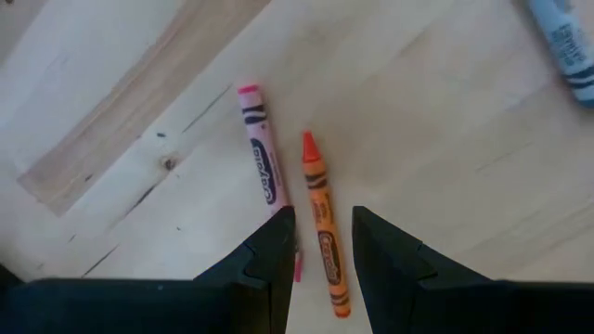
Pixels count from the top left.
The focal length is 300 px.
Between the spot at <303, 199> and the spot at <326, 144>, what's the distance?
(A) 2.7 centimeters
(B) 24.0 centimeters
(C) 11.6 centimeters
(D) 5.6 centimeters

A

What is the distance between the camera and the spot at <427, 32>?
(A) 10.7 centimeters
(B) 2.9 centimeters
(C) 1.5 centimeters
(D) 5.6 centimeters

A

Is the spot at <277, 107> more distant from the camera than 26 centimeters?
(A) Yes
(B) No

B

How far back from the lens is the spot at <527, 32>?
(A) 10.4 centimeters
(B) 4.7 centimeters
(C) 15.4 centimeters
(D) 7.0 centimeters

A

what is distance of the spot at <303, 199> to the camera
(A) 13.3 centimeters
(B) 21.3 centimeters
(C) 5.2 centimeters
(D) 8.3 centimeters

A

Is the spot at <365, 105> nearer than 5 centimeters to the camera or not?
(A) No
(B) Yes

A

